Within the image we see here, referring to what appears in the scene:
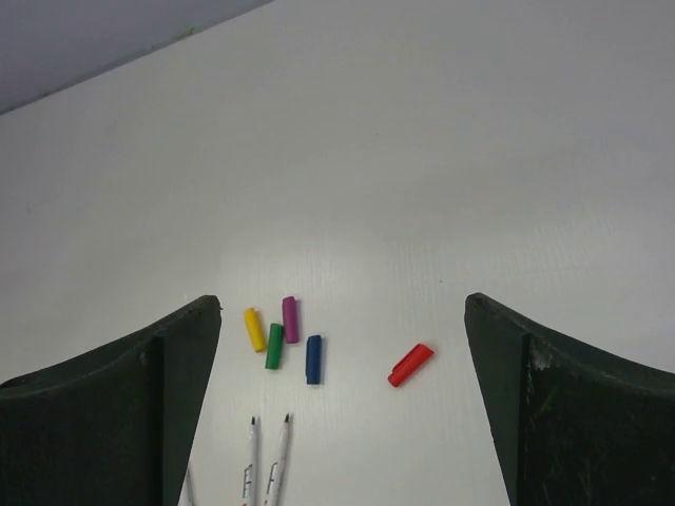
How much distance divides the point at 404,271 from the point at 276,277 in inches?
4.98

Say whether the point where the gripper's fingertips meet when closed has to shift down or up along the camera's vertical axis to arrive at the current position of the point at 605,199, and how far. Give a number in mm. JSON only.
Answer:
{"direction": "up", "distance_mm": 61}

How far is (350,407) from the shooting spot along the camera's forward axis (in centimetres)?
33.9

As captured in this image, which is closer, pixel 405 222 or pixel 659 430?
pixel 659 430

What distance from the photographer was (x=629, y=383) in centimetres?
6.8

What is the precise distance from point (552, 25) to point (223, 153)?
0.360 metres

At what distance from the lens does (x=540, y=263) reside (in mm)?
317

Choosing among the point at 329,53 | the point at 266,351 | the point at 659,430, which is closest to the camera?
the point at 659,430

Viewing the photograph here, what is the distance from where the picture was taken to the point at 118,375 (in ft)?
0.273

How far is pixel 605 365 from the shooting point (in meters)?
0.082

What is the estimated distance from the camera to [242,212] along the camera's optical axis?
44.5cm

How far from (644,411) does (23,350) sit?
64.1 centimetres

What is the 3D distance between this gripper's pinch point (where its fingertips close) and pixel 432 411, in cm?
20.5

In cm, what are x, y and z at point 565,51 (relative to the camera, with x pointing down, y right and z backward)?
(-18.3, 19.4, -36.0)

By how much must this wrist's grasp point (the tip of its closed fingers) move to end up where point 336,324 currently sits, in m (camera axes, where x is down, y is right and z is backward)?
(0.042, -0.006, -0.216)

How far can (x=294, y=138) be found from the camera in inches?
17.65

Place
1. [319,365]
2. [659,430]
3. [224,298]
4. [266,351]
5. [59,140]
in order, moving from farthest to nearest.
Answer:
1. [59,140]
2. [224,298]
3. [266,351]
4. [319,365]
5. [659,430]

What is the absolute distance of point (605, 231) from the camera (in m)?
0.306

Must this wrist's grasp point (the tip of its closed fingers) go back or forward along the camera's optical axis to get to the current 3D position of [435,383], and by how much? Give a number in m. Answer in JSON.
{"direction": "forward", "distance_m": 0.171}

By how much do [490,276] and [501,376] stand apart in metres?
0.225

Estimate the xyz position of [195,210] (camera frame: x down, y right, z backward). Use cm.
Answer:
(-5.5, -17.0, -47.2)

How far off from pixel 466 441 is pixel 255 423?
0.181 m

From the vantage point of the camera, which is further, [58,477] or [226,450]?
[226,450]

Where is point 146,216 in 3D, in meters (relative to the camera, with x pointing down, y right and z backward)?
(-0.051, -0.241, -0.500)

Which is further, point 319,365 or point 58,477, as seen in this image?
point 319,365

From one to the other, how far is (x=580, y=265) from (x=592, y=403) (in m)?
0.268

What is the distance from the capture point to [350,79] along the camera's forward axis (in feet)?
1.456
